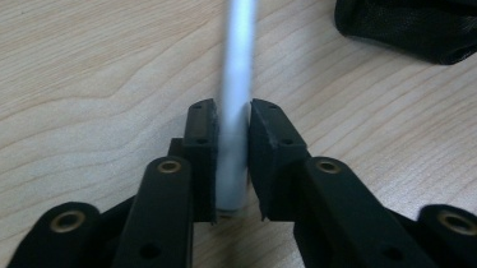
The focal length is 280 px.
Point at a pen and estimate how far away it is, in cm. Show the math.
Position in the image: (237, 58)
Edges: (221, 87), (250, 89)
Span in pixels = √((250 − 221)² + (89 − 87)²) = 29 px
True span ≈ 1.1 cm
Distance = focal length × true span / span in pixels = 280 × 1.1 / 29 = 10.6 cm
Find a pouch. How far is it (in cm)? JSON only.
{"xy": [412, 7], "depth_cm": 9.8}
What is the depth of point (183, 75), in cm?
12.7
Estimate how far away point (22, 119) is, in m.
0.124
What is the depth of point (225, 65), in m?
0.112
